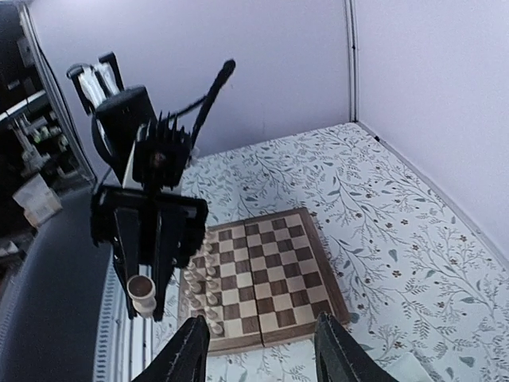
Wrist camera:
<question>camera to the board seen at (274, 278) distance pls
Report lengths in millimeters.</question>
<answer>468 millimeters</answer>
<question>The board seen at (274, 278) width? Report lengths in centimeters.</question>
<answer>21.5 centimeters</answer>
